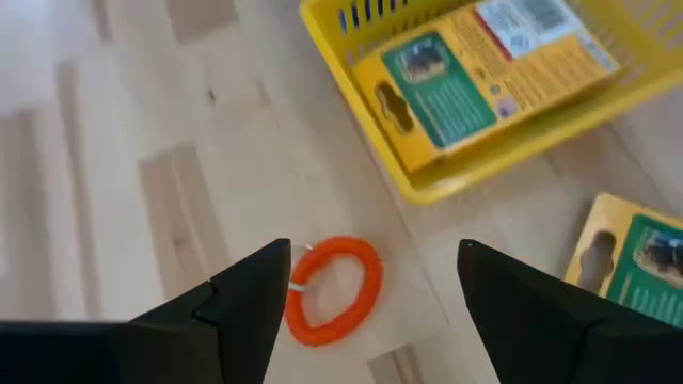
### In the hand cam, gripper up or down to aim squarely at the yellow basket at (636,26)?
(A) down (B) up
(B) up

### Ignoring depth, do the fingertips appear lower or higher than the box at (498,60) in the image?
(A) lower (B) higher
(A) lower

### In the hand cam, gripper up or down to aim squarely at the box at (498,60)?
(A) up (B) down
(A) up

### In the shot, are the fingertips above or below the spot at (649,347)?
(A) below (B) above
(B) above

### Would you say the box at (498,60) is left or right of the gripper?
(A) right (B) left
(A) right

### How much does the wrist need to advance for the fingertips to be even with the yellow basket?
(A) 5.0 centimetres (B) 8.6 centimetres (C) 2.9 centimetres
(B) 8.6 centimetres

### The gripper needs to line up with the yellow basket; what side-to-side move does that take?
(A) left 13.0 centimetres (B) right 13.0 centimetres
(B) right 13.0 centimetres

